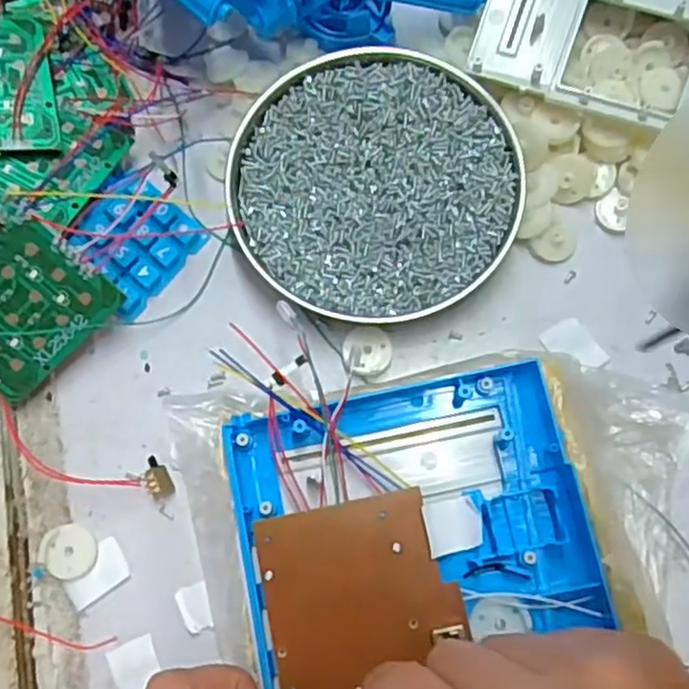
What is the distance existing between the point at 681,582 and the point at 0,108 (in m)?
0.370

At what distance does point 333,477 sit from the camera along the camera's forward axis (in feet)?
0.930

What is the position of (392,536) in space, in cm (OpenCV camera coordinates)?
(1.9, 7.5, 27.6)

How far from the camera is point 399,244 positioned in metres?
0.335

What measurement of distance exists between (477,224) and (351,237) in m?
0.060

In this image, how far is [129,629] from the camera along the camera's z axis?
30.7cm

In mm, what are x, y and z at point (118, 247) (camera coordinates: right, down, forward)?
(-107, -46, 333)

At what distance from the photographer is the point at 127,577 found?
313 mm

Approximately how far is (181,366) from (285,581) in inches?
4.57

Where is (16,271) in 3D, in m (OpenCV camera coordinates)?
(-0.144, -0.032, 0.308)

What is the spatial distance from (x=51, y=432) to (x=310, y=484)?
5.19 inches

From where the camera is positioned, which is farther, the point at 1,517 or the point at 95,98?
the point at 95,98

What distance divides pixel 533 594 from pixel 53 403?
9.10 inches

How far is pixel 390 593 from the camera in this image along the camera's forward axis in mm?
271

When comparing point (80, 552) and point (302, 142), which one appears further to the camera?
point (302, 142)

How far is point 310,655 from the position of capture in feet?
0.873

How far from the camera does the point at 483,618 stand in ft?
0.903

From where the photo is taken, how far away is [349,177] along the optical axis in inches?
13.61

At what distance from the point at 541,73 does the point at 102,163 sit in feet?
0.708

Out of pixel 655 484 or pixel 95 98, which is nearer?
pixel 655 484

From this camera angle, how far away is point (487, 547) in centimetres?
27.8
